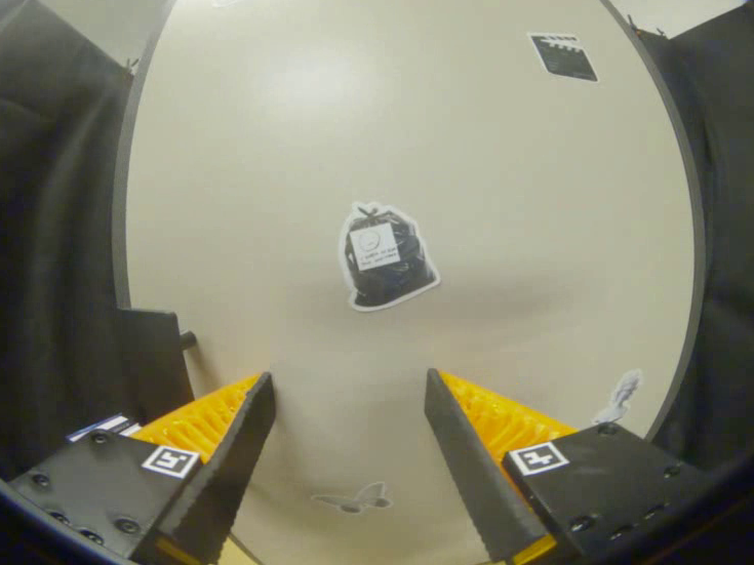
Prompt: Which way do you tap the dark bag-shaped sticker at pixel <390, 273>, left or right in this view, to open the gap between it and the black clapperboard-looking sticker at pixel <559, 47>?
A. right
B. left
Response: B

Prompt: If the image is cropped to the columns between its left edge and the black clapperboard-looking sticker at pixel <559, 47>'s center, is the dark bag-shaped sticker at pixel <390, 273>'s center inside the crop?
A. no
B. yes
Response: B

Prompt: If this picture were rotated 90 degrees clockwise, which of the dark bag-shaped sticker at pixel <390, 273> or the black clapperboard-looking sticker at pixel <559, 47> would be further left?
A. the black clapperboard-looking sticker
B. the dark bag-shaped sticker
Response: B

